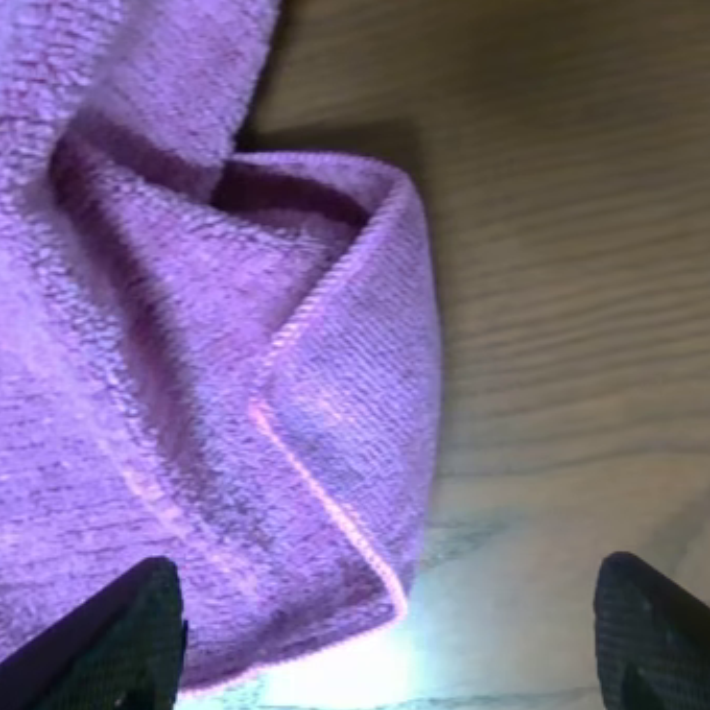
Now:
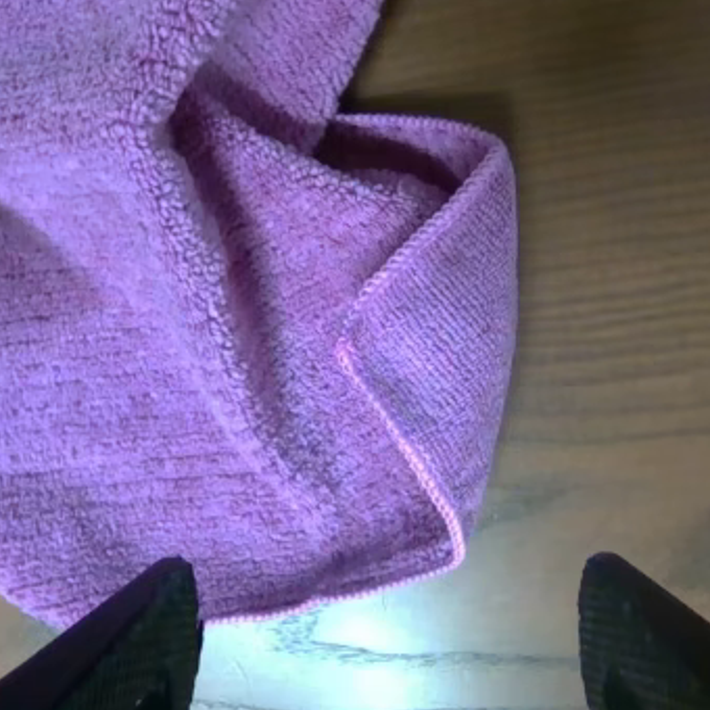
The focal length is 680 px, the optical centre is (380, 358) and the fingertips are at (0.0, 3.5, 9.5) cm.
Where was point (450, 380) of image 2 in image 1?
[373, 431]
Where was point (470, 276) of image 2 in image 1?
[385, 320]
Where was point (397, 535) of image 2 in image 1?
[338, 589]
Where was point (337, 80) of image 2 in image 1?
[229, 119]
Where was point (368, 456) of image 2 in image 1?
[301, 508]
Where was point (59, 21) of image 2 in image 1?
out of view
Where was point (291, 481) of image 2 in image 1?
[219, 545]
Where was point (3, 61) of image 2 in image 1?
out of view
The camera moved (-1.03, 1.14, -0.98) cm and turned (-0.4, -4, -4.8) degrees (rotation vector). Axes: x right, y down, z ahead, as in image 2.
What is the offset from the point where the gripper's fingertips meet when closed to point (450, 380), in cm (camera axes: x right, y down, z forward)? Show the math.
Match in image 1: (373, 431)
Lens distortion: small
Without the rotation = (373, 431) rotated by (0.4, 4, 4.8) degrees = (415, 427)
Disparity in y = 427 − 380 = 47 px
Pixels from centre = 427 − 358 = 69 px
Depth = (focal length × move down − pixels from centre × move ahead) / disparity = (680 × 1.14 − 69 × (-0.98)) / 47 = (775.2 − (-67.62)) / 47 = 842.82 / 47 = 17.9 cm
Right of the camera = (x − centre x) × depth / focal length = (450 − 380) × 17.9 / 680 = 1.8 cm
Down from the camera = (y − centre y) × depth / focal length = (380 − 358) × 17.9 / 680 = 0.6 cm
From the fingertips = (right, down, depth) − fingertips = (1.8, 0.6, 17.9) − (0.0, 3.5, 9.5) = (1.8, -2.9, 8.4) cm
Between the fingers? no
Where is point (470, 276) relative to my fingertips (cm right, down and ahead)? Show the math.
Match in image 1: (385, 320)
Lens distortion: small
Without the rotation = (385, 320) rotated by (0.4, 4, 4.8) degrees = (436, 318)
Disparity in y = 318 − 276 = 42 px
Pixels from centre = 318 − 358 = -40 px
Depth = (focal length × move down − pixels from centre × move ahead) / disparity = (680 × 1.14 − (-40) × (-0.98)) / 42 = (775.2 − 39.2) / 42 = 736 / 42 = 17.5 cm
Right of the camera = (x − centre x) × depth / focal length = (470 − 380) × 17.5 / 680 = 2.3 cm
Down from the camera = (y − centre y) × depth / focal length = (276 − 358) × 17.5 / 680 = -2.1 cm
From the fingertips = (right, down, depth) − fingertips = (2.3, -2.1, 17.5) − (0.0, 3.5, 9.5) = (2.3, -5.6, 8.0) cm
Between the fingers? no
